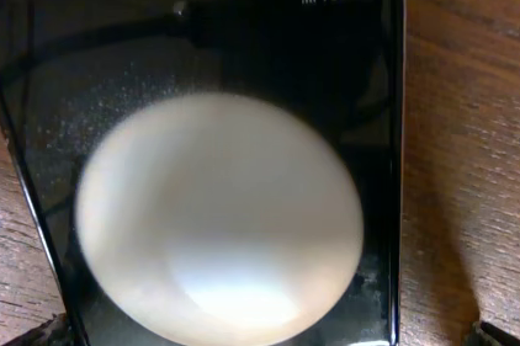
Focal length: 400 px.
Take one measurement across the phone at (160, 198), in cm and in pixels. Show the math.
True span ≈ 7.6 cm
Edges: (26, 198), (399, 198)
Apparent span = 399 − 26 = 373 px
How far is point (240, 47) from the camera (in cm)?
7.1
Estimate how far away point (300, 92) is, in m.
0.073
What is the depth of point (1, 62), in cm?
7.2
